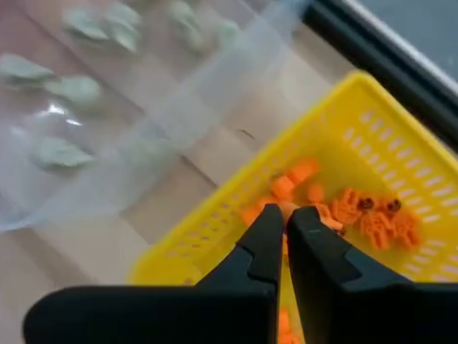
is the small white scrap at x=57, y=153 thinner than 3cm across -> Yes.
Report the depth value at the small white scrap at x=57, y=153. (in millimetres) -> The camera is 184mm from the small white scrap at x=57, y=153.
